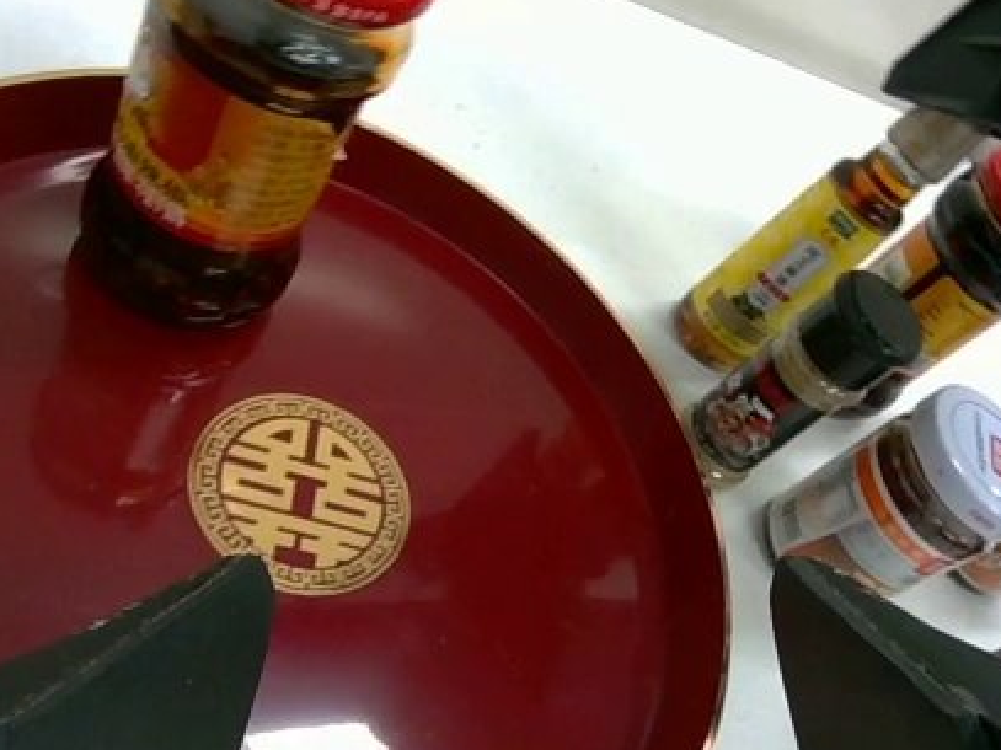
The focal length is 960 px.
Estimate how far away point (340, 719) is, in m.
0.269
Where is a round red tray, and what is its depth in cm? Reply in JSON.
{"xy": [443, 443], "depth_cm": 33.6}
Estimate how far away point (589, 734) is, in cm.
31.0
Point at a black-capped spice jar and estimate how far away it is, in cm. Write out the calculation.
Pixel: (857, 333)
Edge pixels: (770, 344), (828, 411)
Apparent size = √((828 - 770)² + (411 - 344)²) = 89 px
True size ≈ 3.3 cm
Distance = focal length · true size / apparent size = 960 · 3.3 / 89 = 35.6 cm
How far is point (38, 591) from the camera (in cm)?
24.3
